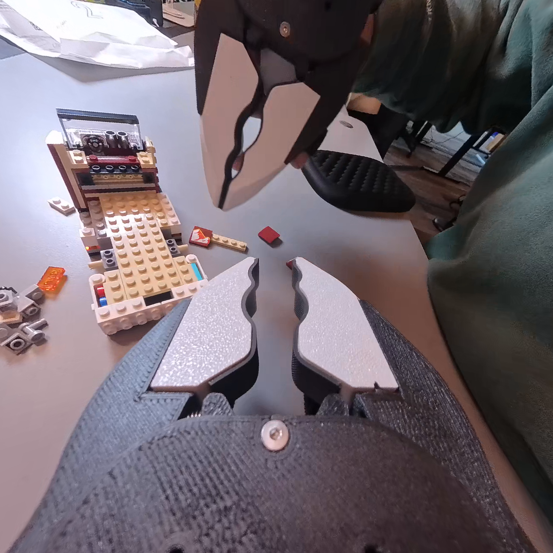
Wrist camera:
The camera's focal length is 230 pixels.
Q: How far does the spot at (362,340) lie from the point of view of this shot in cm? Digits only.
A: 7.7
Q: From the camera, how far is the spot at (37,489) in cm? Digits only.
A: 9.9
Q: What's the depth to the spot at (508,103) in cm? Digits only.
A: 24.6
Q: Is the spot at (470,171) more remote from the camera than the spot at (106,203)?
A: Yes.
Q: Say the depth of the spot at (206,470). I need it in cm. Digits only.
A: 4.5
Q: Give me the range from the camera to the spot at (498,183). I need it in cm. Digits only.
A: 22.9
